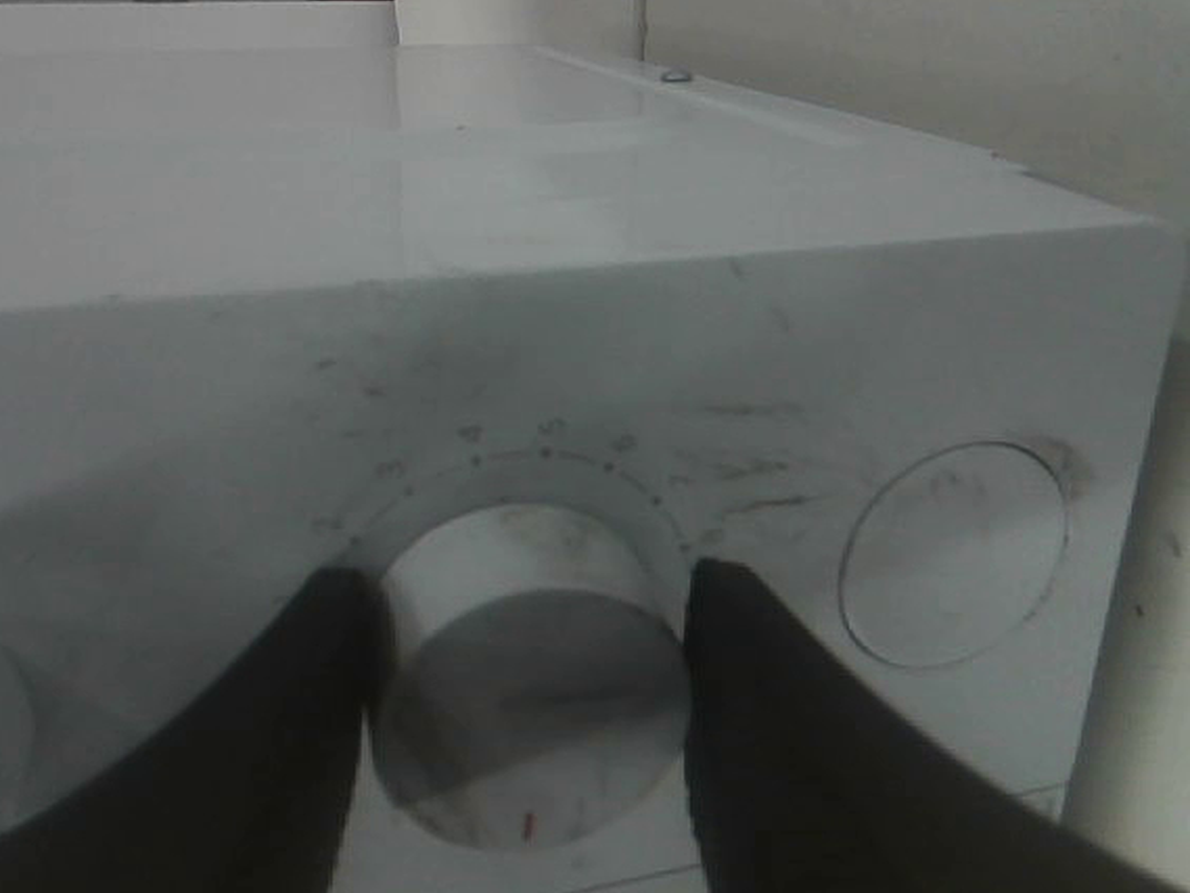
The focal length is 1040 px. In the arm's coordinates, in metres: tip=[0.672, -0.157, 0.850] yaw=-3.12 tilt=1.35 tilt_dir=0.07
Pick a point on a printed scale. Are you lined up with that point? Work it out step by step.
Printed scale: at (542, 436)
Where the gripper would land if lowered straight down: (520, 641)
Error right in the image: about -0.011 m (measured in the arm's xy plane; from this camera angle, the point appears right of the landing spot)
Error up in the image: about 0.021 m
Image right, in the arm's axes = (cos(yaw), sin(yaw)) = (cos(-3.12), sin(-3.12)) = (-1.000, -0.022)
Image up, in the arm's axes = (-sin(yaw), cos(yaw)) = (0.022, -1.000)
Move = error right * image right + error up * image up = -0.011 * (-1.000, -0.022) + 0.021 * (0.022, -1.000) = (0.011, -0.021) m
Target = tip + move = (0.672, -0.157) + (0.011, -0.021) = (0.683, -0.178) m
Length of the move = sqrt(0.011^2 + (-0.021)^2) = 0.024 m
Lined up (within 0.02 m)? 0.024 >= 0.02, so no
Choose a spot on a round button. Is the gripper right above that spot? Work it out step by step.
Round button: at (954, 553)
Where the gripper would land if lowered straight down: (520, 641)
Error right in the image: about -0.009 m (measured in the arm's xy plane; from this camera angle, the point appears right of the landing spot)
Error up in the image: about -0.003 m
Image right, in the arm's axes = (cos(yaw), sin(yaw)) = (cos(-3.12), sin(-3.12)) = (-1.000, -0.022)
Image up, in the arm's axes = (-sin(yaw), cos(yaw)) = (0.022, -1.000)
Move = error right * image right + error up * image up = -0.009 * (-1.000, -0.022) + (-0.003) * (0.022, -1.000) = (0.009, 0.003) m
Target = tip + move = (0.672, -0.157) + (0.009, 0.003) = (0.681, -0.154) m
Length of the move = sqrt(0.009^2 + 0.003^2) = 0.009 m
Lined up (within 0.02 m)? 0.009 < 0.02, so yes
